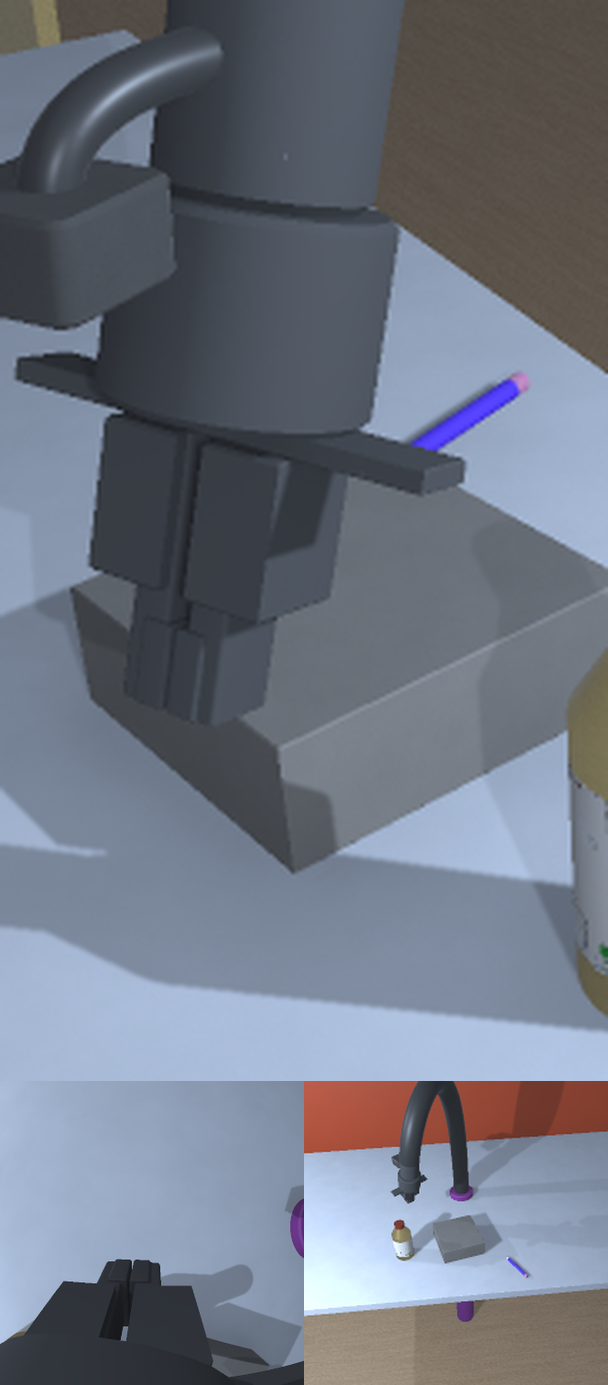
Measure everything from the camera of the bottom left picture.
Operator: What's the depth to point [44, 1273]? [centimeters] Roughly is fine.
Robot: 23 cm
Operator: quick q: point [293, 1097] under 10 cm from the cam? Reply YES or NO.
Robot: NO
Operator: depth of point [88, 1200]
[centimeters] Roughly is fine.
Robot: 23 cm
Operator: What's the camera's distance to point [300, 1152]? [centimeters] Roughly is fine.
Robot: 26 cm
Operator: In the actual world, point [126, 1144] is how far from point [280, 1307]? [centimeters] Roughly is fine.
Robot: 29 cm
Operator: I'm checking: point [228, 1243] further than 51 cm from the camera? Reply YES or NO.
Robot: NO
